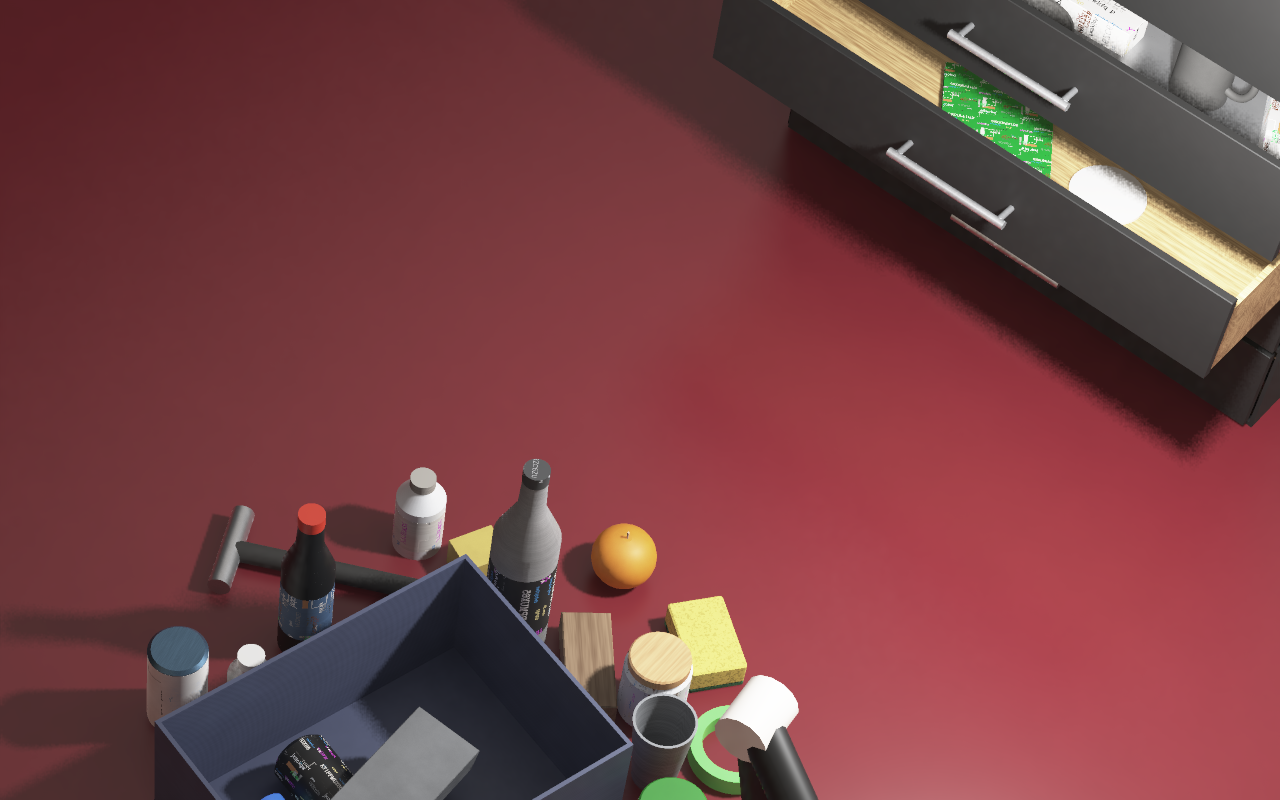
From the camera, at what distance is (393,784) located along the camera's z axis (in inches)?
133.42

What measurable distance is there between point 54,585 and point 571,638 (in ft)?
1.929

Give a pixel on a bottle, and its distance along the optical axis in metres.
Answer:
(527, 549), 3.481 metres

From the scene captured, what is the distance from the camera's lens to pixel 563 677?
3428mm

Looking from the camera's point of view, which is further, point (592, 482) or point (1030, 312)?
point (1030, 312)

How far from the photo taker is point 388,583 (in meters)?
3.650

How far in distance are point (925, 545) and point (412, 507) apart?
62.3 cm

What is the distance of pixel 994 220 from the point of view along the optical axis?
3677mm

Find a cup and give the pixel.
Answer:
(661, 737)

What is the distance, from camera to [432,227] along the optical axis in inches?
159.23

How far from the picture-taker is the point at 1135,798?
3.610 meters

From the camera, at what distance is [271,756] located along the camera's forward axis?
350.6 centimetres

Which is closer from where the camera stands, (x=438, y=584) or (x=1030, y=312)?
(x=438, y=584)

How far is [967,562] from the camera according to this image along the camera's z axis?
3.799 meters

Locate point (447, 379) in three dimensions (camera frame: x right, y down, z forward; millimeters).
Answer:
(-234, -25, 3886)

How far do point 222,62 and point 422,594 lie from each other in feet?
3.287

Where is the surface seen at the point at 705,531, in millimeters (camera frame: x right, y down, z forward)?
(77, 155, 3783)

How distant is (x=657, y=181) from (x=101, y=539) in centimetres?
91.0

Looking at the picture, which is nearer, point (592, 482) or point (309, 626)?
point (309, 626)
